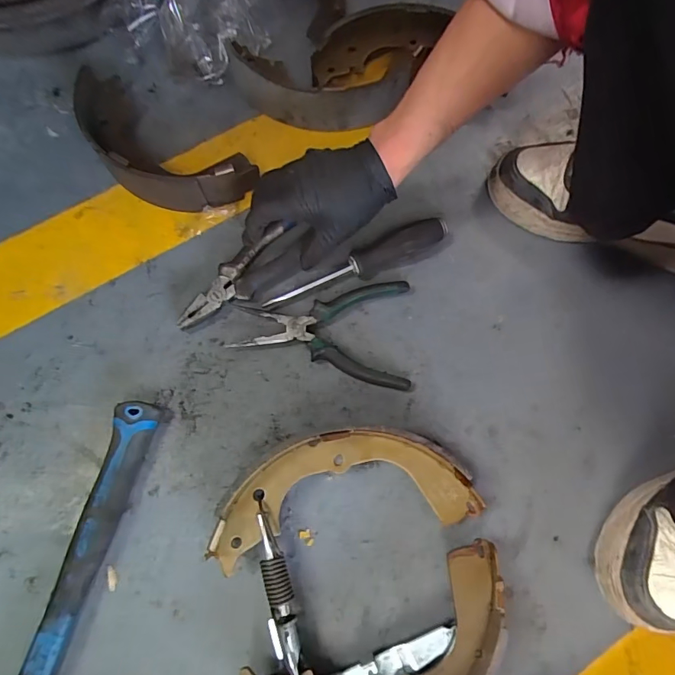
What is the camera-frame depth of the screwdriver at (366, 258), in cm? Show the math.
Edge pixels: (262, 305), (446, 226)
Actual size across the line of sight ≈ 21.5 cm
Apparent size = √((446 - 262)² + (305 - 226)²) = 200 px
Focal length ≈ 440 px
Depth = focal length × actual size / apparent size = 440 × 21.5 / 200 = 47.3 cm
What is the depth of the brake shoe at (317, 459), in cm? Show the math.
Edge pixels: (205, 553), (477, 491)
Actual size across the line of sight ≈ 25.0 cm
Apparent size = √((477 - 205)² + (553 - 491)²) = 279 px
Depth = focal length × actual size / apparent size = 440 × 25.0 / 279 = 39.4 cm
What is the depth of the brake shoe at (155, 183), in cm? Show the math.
Edge pixels: (74, 81), (252, 189)
Actual size across the line of sight ≈ 23.7 cm
Apparent size = √((252 - 74)² + (189 - 81)²) = 208 px
Depth = focal length × actual size / apparent size = 440 × 23.7 / 208 = 50.1 cm
